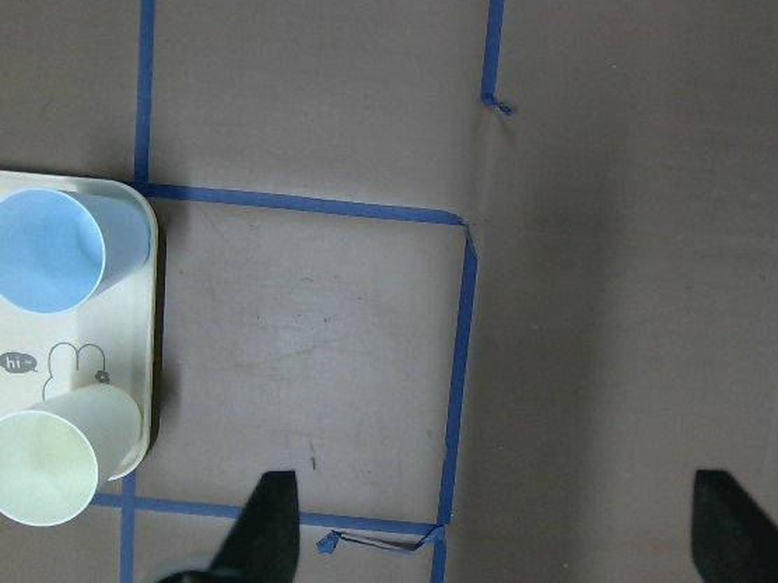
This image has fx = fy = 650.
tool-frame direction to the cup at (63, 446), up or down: Down.
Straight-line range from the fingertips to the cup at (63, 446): 44 centimetres.
